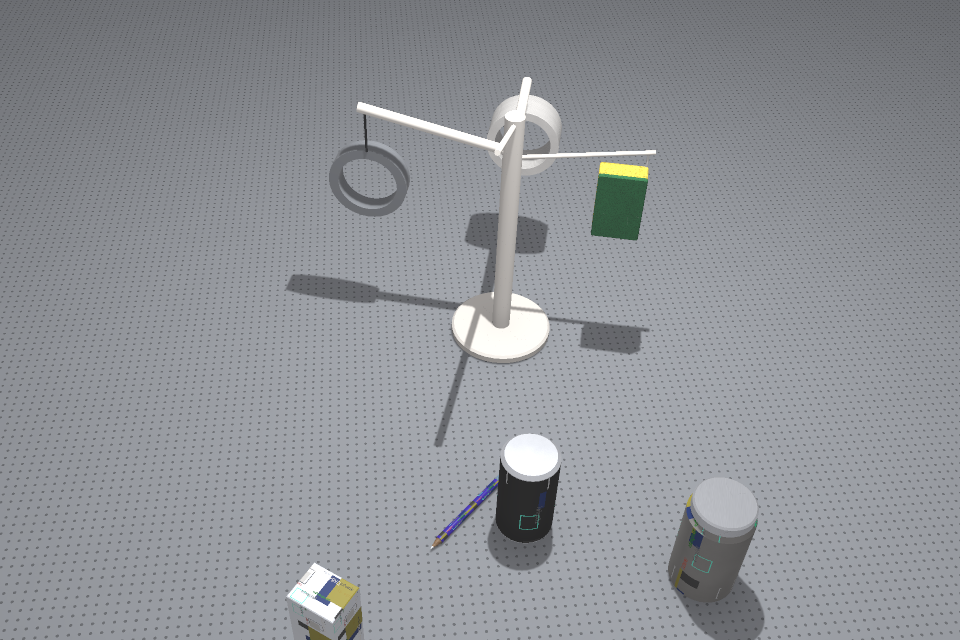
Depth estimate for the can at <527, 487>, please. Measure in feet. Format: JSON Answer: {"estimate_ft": 3}
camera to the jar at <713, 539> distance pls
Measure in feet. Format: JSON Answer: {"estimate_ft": 3}
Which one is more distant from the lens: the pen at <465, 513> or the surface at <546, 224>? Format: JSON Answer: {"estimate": "surface at <546, 224>"}
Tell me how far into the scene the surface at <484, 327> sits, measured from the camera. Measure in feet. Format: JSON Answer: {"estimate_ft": 4}
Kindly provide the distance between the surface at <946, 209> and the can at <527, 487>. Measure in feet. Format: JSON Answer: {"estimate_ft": 3}
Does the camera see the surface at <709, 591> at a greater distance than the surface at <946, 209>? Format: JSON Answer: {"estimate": false}
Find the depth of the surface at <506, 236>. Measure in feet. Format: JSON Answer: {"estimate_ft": 4}
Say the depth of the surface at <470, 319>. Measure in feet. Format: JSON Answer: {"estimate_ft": 4}
